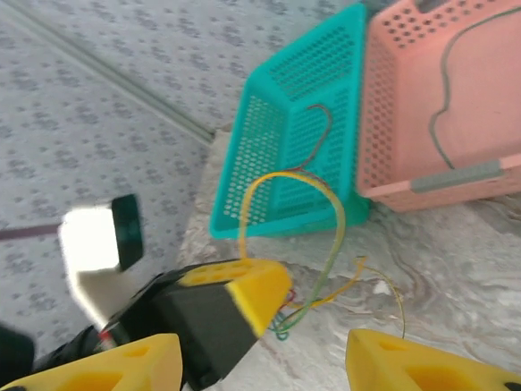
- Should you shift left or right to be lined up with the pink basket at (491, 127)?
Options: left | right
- right
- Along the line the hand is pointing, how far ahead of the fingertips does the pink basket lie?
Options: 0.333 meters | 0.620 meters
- 0.333 meters
